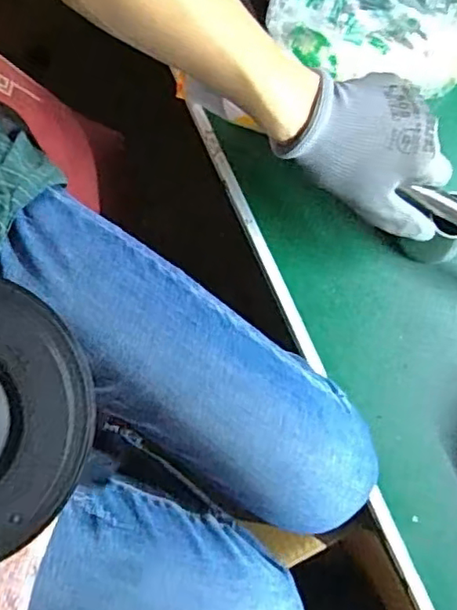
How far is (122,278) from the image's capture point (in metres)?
0.44

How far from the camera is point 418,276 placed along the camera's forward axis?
53.8 centimetres

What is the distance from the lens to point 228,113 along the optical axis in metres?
0.51

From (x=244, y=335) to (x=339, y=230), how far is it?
0.500ft

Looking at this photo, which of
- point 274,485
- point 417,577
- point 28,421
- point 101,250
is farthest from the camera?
point 417,577

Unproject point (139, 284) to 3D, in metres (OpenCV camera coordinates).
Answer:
(-0.064, -0.015, 0.443)

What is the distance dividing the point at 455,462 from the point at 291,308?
18.1 cm

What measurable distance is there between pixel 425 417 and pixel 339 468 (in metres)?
0.15

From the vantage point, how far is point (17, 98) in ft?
1.96

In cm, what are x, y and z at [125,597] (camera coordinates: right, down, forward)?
(-6.3, 17.5, 39.3)

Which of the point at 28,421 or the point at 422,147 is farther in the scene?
the point at 422,147

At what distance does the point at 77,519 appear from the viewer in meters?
0.42

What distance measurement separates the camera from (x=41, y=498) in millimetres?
267

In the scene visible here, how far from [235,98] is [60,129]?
0.30 meters

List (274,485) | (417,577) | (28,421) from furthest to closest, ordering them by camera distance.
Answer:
(417,577) → (274,485) → (28,421)

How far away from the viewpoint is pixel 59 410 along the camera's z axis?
0.887 feet

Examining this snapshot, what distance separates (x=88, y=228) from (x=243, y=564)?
0.26m

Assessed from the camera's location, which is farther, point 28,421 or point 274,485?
point 274,485

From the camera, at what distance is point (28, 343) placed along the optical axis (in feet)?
0.87

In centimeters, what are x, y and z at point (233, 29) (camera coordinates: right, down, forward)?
(0.3, -17.0, 37.1)

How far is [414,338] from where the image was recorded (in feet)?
1.77

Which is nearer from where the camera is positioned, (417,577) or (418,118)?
(418,118)

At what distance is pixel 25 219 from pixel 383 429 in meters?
0.33
